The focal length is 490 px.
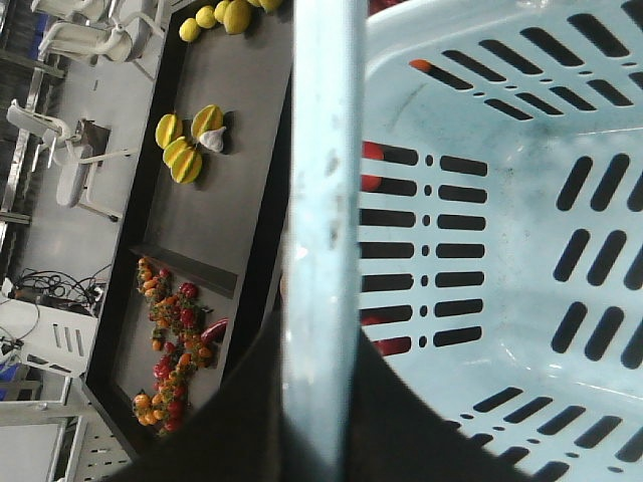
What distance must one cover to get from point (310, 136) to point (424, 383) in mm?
219

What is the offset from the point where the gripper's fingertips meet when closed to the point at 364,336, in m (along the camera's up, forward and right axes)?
(0.004, -0.012, 0.011)

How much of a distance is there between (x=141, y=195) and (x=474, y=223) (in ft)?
4.377

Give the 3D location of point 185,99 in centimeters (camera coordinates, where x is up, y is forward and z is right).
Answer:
(35.2, 146.7, -37.0)

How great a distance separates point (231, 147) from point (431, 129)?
0.961 meters

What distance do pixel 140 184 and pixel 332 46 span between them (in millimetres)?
1485

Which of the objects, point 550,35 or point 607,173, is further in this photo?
point 607,173

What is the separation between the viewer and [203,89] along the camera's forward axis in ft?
4.519

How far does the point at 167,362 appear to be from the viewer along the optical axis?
1182 mm

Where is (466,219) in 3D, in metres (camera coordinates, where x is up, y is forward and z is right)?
(0.000, 0.295, 0.092)

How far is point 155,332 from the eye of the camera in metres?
1.273

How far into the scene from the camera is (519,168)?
0.293 meters

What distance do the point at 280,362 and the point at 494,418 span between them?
19.7 cm

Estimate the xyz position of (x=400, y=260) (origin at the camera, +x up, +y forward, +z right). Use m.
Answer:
(-0.022, 0.270, 0.048)

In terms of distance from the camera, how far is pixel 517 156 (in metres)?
0.293

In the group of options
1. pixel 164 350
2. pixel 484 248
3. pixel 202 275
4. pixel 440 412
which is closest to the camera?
pixel 440 412

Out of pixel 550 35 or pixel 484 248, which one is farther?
pixel 484 248

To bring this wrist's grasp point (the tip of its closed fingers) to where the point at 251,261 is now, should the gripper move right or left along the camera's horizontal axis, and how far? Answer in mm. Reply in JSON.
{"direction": "left", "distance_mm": 110}

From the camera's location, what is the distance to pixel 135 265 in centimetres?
148.1

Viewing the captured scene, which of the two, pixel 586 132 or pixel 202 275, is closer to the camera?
pixel 586 132

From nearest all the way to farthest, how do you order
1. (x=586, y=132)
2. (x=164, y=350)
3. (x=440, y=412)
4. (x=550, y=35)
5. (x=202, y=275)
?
(x=550, y=35), (x=440, y=412), (x=586, y=132), (x=202, y=275), (x=164, y=350)

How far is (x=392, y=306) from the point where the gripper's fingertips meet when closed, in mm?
154

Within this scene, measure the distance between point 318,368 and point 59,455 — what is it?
5.055 feet

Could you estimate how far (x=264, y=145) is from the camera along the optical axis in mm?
1075

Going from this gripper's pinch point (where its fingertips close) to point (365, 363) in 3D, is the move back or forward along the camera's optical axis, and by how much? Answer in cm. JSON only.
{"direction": "back", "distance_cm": 2.3}

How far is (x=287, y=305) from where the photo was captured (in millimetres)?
83

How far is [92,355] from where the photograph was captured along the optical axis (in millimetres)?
1429
